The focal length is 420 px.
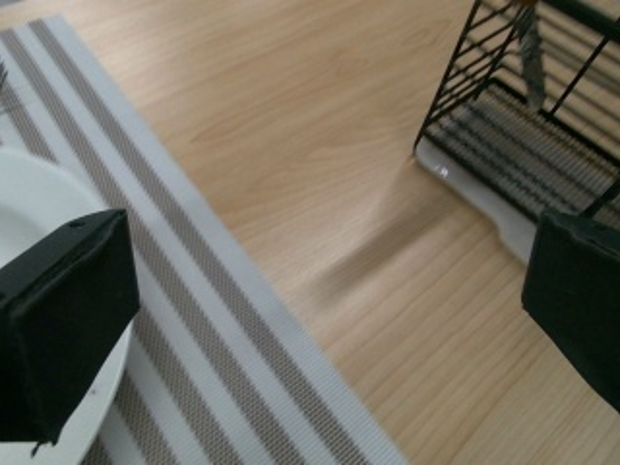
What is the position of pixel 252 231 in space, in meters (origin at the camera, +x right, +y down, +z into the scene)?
(-0.034, -0.001, 0.248)

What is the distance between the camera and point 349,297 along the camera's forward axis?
232 millimetres

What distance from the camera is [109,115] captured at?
28.6cm

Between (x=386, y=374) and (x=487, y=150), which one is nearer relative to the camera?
(x=386, y=374)

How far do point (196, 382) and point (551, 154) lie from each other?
253 mm

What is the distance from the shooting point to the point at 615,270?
0.069 metres

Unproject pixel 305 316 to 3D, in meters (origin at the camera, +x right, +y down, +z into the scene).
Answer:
(-0.003, 0.045, 0.224)

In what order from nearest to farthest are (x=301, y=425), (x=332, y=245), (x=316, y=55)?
(x=301, y=425) → (x=332, y=245) → (x=316, y=55)

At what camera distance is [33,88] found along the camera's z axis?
29.3cm

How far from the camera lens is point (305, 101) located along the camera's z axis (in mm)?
307

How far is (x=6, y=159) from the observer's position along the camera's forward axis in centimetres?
21.8

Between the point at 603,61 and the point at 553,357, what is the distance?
0.279 m

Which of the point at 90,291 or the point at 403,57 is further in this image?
the point at 403,57

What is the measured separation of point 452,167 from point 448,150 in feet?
0.038

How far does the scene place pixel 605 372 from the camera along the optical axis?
7.2 cm

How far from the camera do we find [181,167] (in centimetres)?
26.9

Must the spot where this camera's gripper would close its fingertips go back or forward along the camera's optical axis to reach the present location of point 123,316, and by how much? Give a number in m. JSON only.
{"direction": "back", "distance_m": 0.029}

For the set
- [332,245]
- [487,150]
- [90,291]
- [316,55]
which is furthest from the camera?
[316,55]

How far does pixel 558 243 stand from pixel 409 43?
315 mm

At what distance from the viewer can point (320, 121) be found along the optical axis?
29.8 cm

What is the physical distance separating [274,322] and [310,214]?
0.072 m

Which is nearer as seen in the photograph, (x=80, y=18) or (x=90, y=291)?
(x=90, y=291)

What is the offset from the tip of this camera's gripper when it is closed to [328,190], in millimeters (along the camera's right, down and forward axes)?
(3, -28, 156)

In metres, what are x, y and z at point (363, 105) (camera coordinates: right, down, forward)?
(0.039, -0.093, 0.309)

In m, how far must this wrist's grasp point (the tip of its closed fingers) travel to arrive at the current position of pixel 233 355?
0.125

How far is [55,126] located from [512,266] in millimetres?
305

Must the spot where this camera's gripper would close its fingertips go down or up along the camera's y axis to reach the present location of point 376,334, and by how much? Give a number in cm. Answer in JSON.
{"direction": "down", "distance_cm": 5.2}
